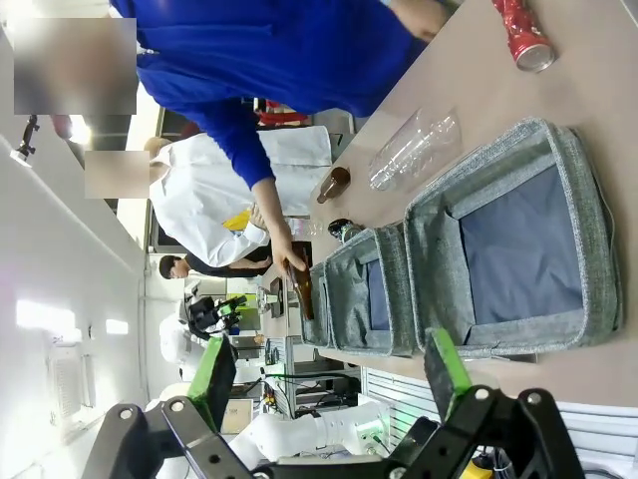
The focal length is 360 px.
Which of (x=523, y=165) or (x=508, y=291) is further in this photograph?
(x=508, y=291)

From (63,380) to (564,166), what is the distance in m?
3.280

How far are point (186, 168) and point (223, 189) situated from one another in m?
0.164

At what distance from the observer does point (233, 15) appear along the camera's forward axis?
1.694ft

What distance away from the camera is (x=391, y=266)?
571 millimetres

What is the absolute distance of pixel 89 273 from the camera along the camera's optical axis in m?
3.240

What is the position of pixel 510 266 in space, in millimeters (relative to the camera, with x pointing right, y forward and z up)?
(240, 407, -25)

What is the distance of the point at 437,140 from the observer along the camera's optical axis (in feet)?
1.864

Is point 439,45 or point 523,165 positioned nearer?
point 523,165

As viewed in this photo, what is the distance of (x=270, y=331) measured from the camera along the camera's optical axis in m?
2.857

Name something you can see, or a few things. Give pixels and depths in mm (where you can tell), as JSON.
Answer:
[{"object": "dark can", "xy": [344, 230]}, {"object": "red can", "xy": [523, 34], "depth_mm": 315}]

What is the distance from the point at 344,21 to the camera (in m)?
0.586

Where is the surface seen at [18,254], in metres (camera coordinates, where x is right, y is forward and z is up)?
(-2.091, 1.876, -0.055)

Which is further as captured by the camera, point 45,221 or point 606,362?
point 45,221

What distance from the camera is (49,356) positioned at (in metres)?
2.129

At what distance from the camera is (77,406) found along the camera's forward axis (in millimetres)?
2407

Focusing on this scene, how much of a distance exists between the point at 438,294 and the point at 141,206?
5.745 meters

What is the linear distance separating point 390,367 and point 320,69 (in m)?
0.634
